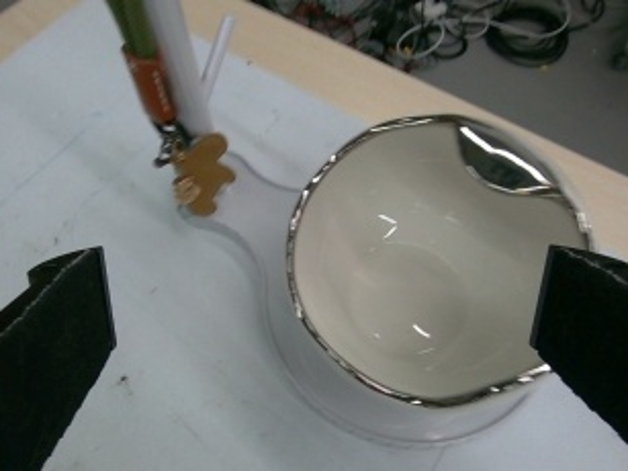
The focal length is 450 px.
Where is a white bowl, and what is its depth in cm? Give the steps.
Pixel: (434, 209)
Edge pixels: (372, 435), (478, 123)
Apparent size = √((478 − 372)² + (435 − 123)²) = 330 px
Physical size ≈ 16.1 cm
Depth = focal length × physical size / apparent size = 450 × 16.1 / 330 = 22.0 cm
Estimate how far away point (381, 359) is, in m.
0.235
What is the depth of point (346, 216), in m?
0.234
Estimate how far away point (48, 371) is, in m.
0.067
